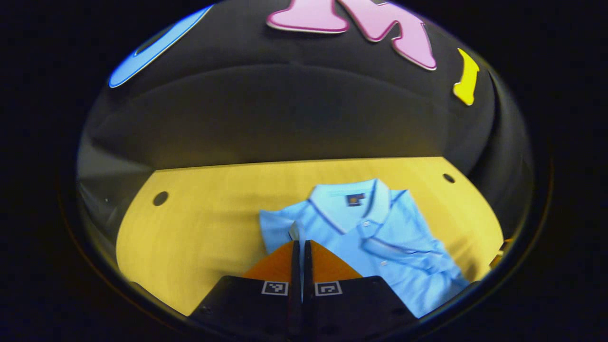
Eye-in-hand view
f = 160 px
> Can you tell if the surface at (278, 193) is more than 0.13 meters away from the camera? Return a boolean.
True
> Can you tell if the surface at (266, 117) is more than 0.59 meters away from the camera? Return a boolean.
False
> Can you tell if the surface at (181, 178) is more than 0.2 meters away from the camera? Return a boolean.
True
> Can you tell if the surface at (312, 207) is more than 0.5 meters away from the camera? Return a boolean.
False
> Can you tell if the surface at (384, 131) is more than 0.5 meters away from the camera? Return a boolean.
False
